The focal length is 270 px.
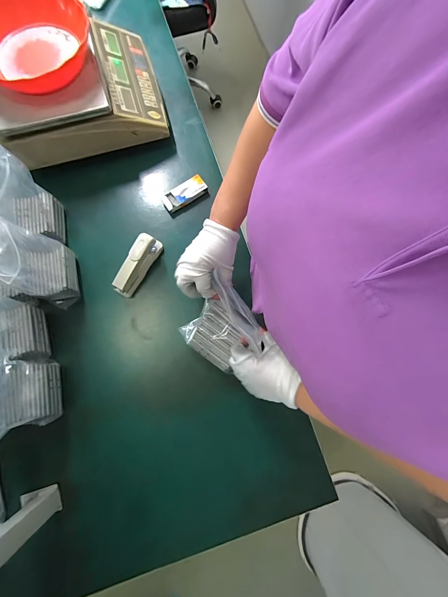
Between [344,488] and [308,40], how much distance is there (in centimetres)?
126.3

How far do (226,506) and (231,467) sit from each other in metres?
0.053

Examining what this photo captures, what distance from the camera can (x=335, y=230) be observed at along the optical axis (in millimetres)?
190

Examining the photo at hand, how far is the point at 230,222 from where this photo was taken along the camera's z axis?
397 mm

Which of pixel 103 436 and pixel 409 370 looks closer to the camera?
pixel 409 370

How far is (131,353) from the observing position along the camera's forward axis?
49.2 centimetres

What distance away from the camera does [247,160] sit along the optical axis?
0.342m

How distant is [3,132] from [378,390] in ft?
2.174

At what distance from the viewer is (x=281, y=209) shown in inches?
8.65

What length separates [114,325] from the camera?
491 mm

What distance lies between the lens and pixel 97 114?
1.567 feet

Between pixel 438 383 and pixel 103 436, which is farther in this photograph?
pixel 103 436

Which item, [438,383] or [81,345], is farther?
[81,345]

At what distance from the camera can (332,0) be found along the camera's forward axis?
0.186 meters

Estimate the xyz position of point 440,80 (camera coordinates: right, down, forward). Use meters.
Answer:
(0.114, -0.115, 0.140)

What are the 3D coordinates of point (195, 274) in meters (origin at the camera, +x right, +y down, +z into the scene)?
(-0.043, -0.036, 0.403)

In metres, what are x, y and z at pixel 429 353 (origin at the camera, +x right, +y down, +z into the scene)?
(0.126, 0.034, 0.163)

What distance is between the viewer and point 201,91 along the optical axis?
1.410 meters

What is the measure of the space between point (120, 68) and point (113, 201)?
0.262 m

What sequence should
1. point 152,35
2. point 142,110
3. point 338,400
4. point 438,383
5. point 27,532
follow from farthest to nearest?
1. point 152,35
2. point 142,110
3. point 27,532
4. point 338,400
5. point 438,383

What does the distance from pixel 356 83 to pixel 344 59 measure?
0.71 inches

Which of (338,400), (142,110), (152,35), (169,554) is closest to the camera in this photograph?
(338,400)

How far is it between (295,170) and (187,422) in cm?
45.6
